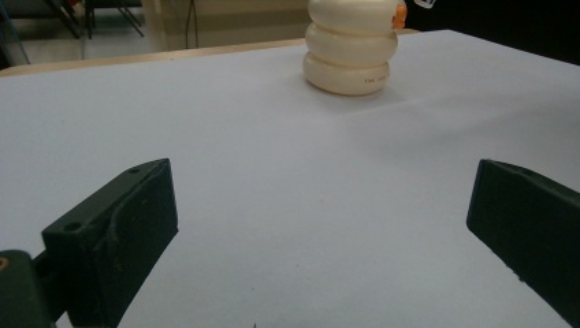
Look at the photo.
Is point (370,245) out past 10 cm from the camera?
Yes.
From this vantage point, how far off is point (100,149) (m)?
Approx. 0.229 m.
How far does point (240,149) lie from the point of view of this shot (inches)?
Approx. 9.5 in.
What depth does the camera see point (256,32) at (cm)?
Approx. 154.1 cm.
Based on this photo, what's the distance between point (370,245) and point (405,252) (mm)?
Approx. 21 mm.
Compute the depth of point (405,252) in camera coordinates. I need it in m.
Approx. 0.172 m.
